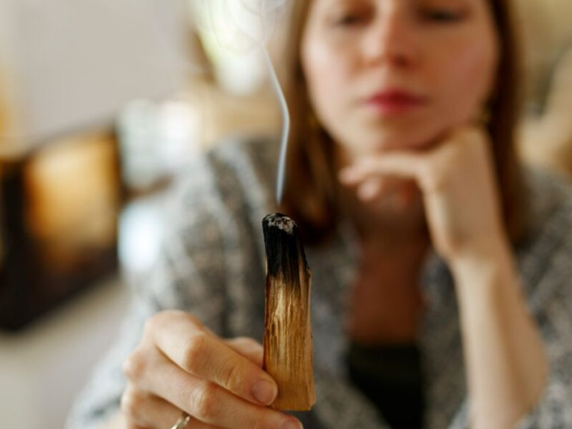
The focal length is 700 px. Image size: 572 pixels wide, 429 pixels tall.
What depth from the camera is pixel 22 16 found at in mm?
1249

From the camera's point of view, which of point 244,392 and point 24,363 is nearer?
point 244,392

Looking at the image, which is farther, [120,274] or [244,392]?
[120,274]

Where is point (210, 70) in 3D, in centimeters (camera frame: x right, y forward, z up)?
(-9, 88, 18)

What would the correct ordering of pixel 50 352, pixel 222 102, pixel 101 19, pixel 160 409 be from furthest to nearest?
pixel 222 102 → pixel 50 352 → pixel 101 19 → pixel 160 409

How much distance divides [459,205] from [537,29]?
3.57m

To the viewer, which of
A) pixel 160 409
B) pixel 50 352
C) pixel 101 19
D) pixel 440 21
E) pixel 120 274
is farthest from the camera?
pixel 120 274

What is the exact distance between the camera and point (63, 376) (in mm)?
1561

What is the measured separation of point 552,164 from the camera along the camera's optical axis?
8.02 feet

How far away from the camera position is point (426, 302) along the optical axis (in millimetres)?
912

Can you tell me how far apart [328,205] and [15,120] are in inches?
28.4

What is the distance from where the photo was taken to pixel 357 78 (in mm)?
623

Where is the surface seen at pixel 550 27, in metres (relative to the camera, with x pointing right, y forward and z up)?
(1.50, 4.03, 1.06)

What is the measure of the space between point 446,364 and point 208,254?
1.10 feet

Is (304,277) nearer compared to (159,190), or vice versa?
(304,277)

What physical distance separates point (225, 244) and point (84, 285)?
3.44 ft

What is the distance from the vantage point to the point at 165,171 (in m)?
2.32

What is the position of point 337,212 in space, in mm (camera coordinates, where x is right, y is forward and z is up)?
(66, 895, 3)

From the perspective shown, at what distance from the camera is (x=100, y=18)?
1.30 metres

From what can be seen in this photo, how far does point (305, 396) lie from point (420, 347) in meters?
0.56

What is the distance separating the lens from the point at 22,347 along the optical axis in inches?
60.2

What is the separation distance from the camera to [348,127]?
2.22ft

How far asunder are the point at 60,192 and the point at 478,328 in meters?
1.17
